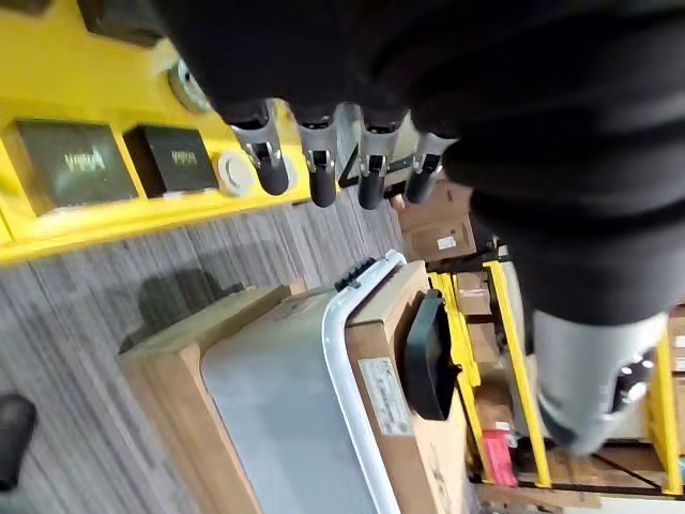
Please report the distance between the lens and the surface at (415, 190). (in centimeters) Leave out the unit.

18.7

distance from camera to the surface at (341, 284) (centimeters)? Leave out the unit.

59.6

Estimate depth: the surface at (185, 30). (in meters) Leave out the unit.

0.063

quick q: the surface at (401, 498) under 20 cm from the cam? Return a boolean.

false

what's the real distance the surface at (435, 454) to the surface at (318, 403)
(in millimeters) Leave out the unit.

192

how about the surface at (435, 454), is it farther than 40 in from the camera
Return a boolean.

false

